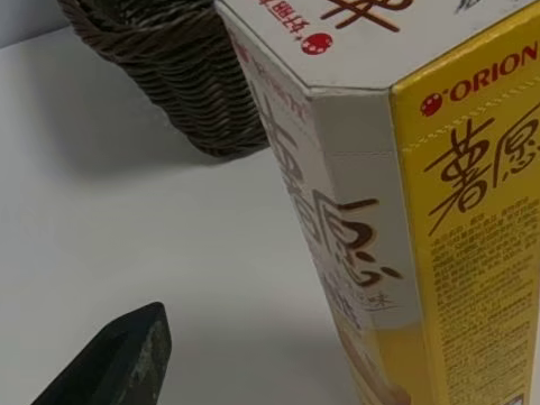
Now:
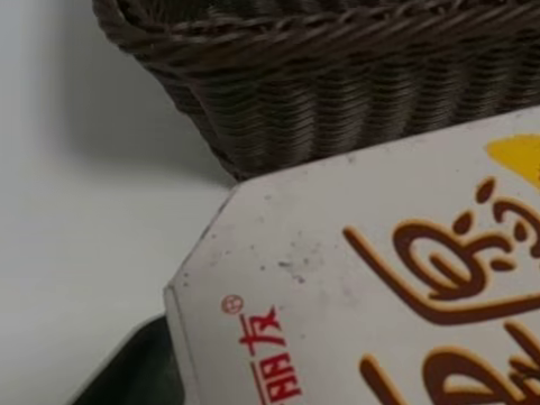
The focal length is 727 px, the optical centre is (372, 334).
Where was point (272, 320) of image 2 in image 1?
out of view
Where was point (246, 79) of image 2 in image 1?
[201, 51]
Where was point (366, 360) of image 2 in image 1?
out of view
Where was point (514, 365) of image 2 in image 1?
out of view
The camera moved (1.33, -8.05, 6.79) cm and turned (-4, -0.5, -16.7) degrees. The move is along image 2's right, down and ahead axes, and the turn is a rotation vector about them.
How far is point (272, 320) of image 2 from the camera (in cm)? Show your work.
Same point in image 1: out of view, so can't triangulate
Depth by eye: about 7.3 cm
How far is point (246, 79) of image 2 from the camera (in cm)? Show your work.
Same point in image 1: (201, 51)
Lens distortion: small
With the camera's turn undone = (201, 51) rotated by (4, 0.5, 16.7) degrees = (301, -46)
Parallax in y = -46 - 79 = -125 px
Pixels from centre = -46 - 334 = -380 px
Depth = (focal length * move down - pixels from centre * move ahead) / parallax = (727 * (-8.05) - (-380) * 6.79) / (-125) = (-5852.35 - (-2580.2)) / (-125) = -3272.15 / (-125) = 26.2 cm
